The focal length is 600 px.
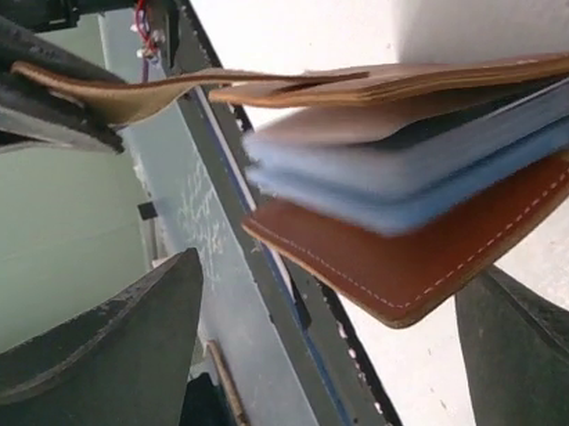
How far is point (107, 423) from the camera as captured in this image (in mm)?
90

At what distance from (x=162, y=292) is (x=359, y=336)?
0.231m

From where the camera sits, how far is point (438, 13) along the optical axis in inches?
7.49

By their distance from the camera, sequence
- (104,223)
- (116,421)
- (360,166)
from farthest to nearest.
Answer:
(104,223) → (360,166) → (116,421)

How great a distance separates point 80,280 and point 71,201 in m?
0.348

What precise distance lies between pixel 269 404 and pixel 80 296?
1591 mm

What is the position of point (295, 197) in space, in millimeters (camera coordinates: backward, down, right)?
(-147, -4, 3)

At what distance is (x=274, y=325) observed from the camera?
1.556ft

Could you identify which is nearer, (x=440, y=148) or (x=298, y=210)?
(x=440, y=148)

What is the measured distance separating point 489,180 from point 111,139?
0.086 metres

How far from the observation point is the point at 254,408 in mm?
662

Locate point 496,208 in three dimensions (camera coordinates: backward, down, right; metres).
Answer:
(-0.125, -0.001, 0.045)

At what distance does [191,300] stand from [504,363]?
70 mm

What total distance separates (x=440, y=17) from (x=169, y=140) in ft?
1.720

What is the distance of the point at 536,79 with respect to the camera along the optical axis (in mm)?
123

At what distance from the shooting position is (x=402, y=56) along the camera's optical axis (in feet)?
0.710

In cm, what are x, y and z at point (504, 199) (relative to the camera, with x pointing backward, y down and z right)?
(-12.5, -0.3, 4.8)

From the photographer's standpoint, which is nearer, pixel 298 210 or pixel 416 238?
pixel 416 238

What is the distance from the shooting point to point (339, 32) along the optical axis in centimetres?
25.5

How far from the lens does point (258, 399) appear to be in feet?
2.059

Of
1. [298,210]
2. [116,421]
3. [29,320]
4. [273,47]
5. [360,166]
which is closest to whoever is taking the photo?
[116,421]

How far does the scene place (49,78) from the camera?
13.1 centimetres

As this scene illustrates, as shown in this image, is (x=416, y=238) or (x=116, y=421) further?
(x=416, y=238)
